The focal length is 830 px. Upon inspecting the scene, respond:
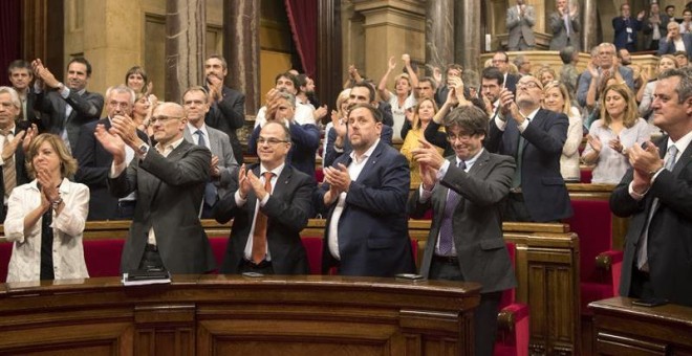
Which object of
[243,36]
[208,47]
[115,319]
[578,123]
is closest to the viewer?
[115,319]

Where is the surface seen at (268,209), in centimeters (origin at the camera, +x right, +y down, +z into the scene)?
(-30, 12, 323)

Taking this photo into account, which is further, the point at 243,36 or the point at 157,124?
the point at 243,36

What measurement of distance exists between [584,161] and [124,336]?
3.30 meters

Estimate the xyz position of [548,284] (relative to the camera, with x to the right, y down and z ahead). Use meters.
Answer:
(0.90, 0.47, 3.67)

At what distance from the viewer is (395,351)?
2.51m

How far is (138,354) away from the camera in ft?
8.48

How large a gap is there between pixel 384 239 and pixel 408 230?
43 cm

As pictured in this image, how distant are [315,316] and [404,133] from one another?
3.48 m

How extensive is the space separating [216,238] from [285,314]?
4.69 ft

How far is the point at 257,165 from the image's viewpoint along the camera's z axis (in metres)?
3.57

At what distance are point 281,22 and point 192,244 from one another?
7327 millimetres

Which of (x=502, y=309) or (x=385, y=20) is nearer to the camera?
(x=502, y=309)

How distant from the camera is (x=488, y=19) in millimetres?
13352

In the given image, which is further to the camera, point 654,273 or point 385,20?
point 385,20

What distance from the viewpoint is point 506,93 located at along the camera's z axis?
4.02 m

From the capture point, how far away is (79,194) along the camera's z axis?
3324 mm

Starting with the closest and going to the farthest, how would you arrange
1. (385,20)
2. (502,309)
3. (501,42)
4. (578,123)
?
(502,309), (578,123), (385,20), (501,42)

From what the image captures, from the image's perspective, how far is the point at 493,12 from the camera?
13445 millimetres

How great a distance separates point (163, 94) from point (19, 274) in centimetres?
547

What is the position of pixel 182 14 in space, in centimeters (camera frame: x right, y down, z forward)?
(-129, -130, 655)

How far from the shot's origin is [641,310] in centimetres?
214

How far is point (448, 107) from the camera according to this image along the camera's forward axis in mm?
4715
